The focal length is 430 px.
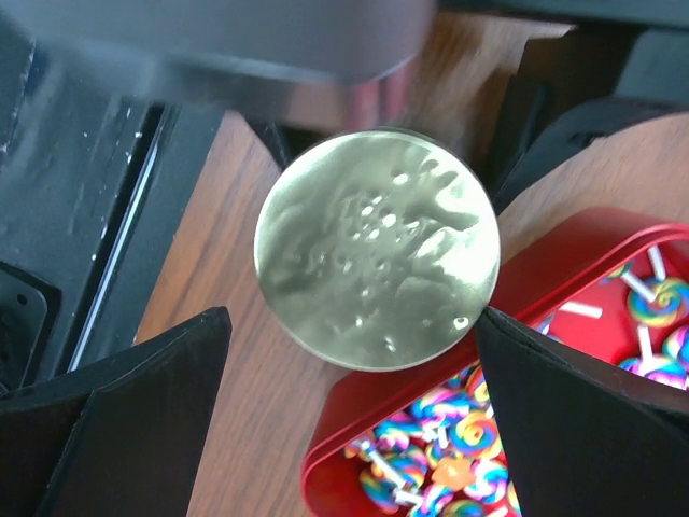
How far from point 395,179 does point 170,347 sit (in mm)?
79

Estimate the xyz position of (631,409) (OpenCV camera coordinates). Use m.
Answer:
(0.043, 0.022, 0.065)

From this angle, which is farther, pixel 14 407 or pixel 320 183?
pixel 320 183

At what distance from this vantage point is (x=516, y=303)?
154 millimetres

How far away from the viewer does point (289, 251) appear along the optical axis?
0.454 feet

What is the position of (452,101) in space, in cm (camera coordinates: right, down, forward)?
(4.2, -7.0, 18.0)

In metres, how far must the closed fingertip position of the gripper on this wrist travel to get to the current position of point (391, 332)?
0.017

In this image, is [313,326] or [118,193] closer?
[313,326]

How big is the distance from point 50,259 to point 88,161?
0.058 metres

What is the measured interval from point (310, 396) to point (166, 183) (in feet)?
0.429

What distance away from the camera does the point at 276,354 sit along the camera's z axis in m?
0.220

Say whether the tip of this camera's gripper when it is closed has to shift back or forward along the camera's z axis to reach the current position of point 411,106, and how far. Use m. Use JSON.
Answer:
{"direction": "forward", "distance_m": 0.033}

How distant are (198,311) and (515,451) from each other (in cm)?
16.6

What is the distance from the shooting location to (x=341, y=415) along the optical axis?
17.7 cm

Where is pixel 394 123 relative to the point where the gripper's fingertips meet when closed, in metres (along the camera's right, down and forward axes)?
(0.019, -0.080, 0.035)

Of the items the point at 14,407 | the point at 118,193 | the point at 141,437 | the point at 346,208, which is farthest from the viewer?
the point at 118,193

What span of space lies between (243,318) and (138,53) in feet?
0.616

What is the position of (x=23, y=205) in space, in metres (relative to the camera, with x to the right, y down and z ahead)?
(-0.168, -0.031, 0.213)

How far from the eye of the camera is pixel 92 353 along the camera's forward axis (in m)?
0.237

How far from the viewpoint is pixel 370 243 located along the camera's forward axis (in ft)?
0.445

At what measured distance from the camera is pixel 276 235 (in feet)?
0.452

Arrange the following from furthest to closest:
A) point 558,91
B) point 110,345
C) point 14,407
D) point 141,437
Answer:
point 110,345 > point 558,91 > point 141,437 > point 14,407

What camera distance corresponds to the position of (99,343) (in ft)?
0.769

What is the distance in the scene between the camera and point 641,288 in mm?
178

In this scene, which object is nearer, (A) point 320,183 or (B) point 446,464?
(A) point 320,183

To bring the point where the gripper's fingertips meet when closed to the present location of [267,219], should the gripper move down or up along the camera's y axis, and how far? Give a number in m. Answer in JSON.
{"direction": "up", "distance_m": 0.033}

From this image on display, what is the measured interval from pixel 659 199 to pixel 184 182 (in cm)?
21.5
